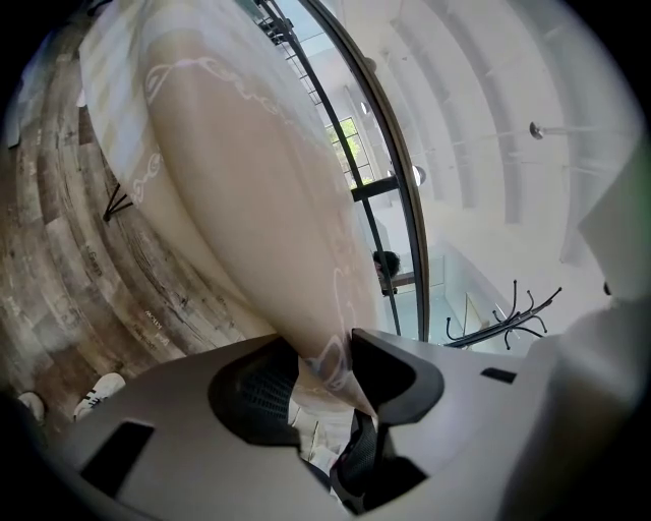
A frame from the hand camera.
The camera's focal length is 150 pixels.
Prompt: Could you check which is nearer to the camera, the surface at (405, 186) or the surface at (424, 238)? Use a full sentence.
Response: In the comparison between the surface at (405, 186) and the surface at (424, 238), the closer to the camera is the surface at (405, 186).

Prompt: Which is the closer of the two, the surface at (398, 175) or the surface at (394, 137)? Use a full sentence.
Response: Between the surface at (398, 175) and the surface at (394, 137), the one closer to the camera is the surface at (394, 137).

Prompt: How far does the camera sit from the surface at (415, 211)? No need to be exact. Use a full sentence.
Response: The surface at (415, 211) has a depth from the camera of 60 cm.

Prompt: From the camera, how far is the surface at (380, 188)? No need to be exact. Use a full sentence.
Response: The surface at (380, 188) has a depth from the camera of 58 cm.

